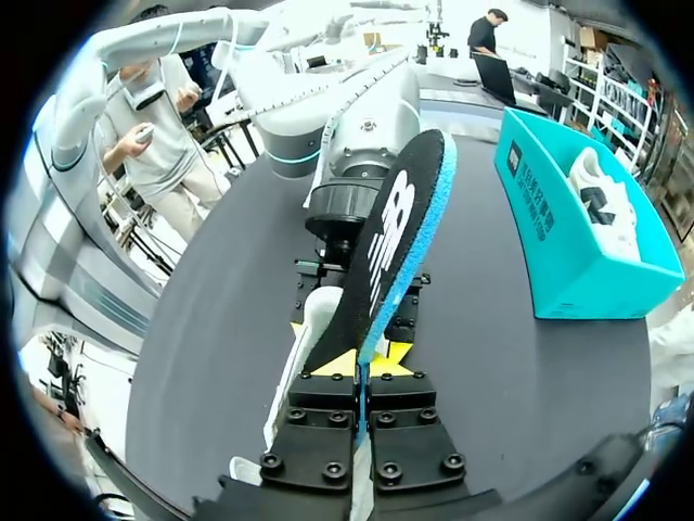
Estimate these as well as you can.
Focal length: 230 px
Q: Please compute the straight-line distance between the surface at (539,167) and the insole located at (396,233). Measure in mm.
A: I get 285 mm.
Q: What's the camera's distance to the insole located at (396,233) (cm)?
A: About 8.8 cm.
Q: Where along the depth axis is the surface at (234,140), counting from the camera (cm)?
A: 289.1 cm, roughly.
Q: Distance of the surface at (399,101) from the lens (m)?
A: It's roughly 0.196 m from the lens.
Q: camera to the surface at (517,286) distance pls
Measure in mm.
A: 254 mm.
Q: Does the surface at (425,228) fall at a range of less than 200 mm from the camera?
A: yes
